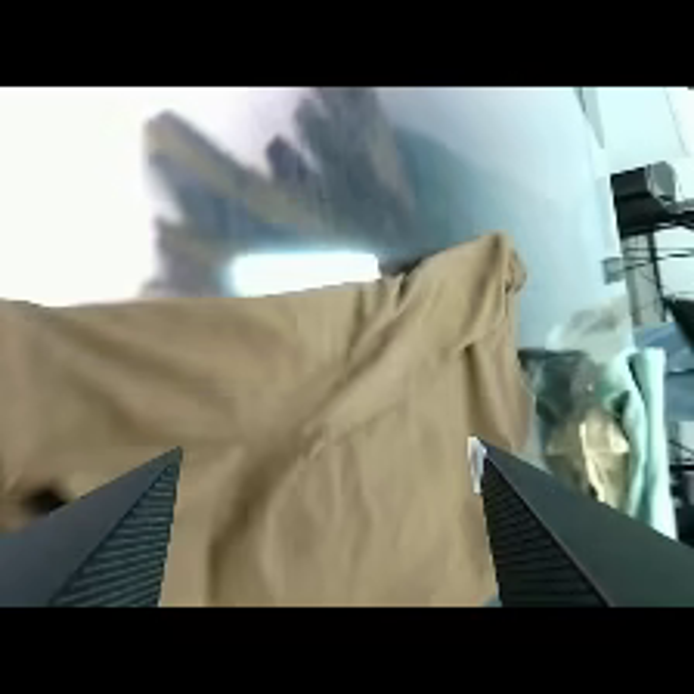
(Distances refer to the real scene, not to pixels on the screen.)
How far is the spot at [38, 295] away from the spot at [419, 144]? Straight line: 46.9 centimeters.
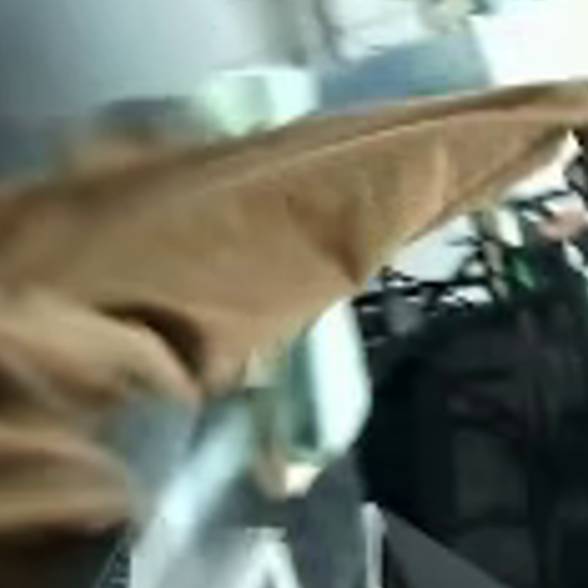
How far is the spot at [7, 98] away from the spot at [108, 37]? Straight line: 17.2 centimeters.
